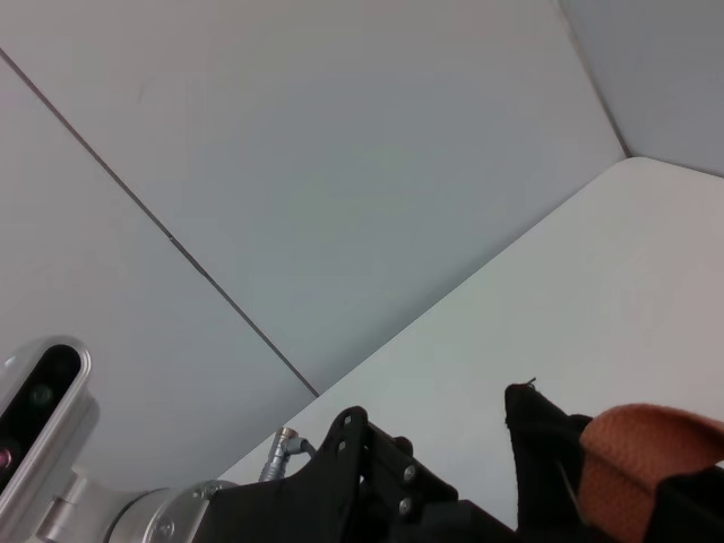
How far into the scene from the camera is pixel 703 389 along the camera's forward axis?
43.3 centimetres

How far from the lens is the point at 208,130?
1.865 ft

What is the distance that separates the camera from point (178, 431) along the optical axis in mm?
668

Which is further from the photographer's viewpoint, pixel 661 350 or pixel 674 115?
pixel 674 115

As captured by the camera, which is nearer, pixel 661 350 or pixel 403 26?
pixel 661 350

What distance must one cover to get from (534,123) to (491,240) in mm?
122

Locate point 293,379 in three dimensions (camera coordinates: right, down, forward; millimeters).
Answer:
(-76, 107, 688)

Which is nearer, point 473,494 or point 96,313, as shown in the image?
point 473,494

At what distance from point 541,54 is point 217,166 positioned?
315 mm

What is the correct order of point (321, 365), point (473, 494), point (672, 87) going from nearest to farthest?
point (473, 494)
point (672, 87)
point (321, 365)

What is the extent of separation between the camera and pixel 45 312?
1.910 feet

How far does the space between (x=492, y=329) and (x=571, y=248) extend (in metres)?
0.110

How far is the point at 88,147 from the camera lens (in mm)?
543

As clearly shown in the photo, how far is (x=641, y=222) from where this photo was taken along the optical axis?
0.602 metres

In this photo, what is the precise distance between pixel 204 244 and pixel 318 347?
0.159 meters

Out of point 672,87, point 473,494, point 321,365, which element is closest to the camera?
point 473,494

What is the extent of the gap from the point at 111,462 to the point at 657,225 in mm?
543

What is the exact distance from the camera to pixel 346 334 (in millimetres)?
688

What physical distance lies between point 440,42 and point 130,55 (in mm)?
259

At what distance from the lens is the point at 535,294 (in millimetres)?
609

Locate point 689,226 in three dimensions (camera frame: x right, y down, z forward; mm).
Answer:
(260, -38, 563)

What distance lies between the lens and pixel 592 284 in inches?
22.67

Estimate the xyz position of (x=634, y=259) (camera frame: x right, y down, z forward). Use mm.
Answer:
(218, -11, 569)
